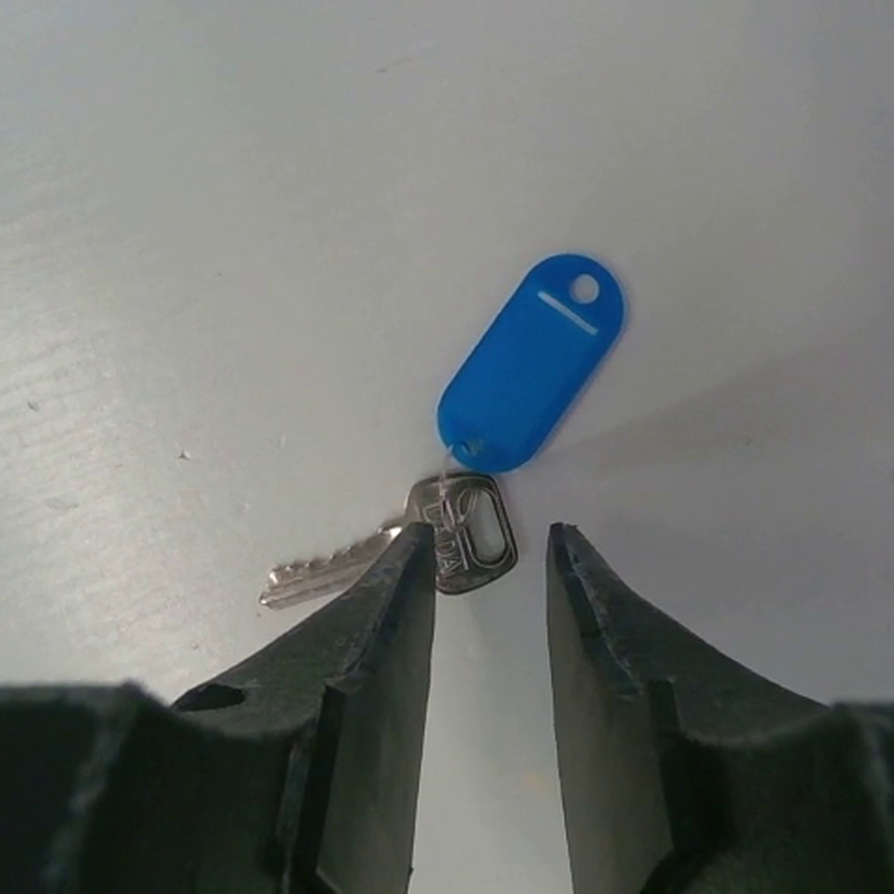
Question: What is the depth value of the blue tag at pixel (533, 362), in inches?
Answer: 6.4

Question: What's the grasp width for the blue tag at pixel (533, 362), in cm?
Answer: 2.2

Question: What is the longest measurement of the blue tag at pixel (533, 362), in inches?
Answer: 1.9

